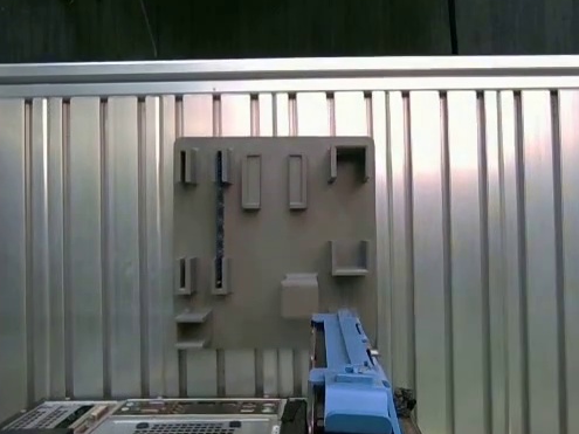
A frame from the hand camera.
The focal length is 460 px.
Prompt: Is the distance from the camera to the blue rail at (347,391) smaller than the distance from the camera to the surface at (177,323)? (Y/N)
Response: Y.

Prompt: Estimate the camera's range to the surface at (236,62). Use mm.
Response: 491 mm.

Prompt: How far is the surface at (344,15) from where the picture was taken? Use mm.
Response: Roughly 1308 mm.

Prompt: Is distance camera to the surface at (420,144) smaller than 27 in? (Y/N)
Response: Y.

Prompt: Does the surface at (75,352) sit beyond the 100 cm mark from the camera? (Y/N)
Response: N.

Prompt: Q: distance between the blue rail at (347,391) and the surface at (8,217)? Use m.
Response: My estimate is 0.485 m.

